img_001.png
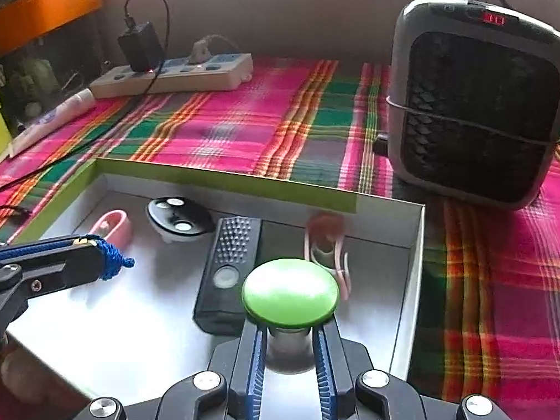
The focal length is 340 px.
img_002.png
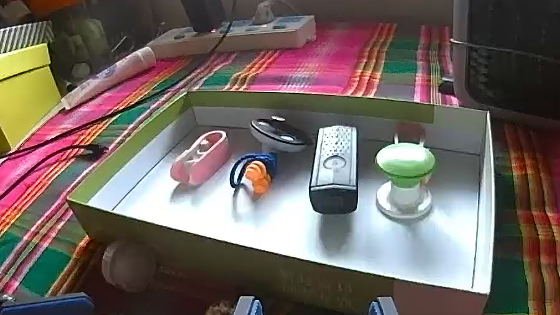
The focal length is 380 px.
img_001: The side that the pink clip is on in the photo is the left.
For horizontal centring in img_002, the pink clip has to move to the right.
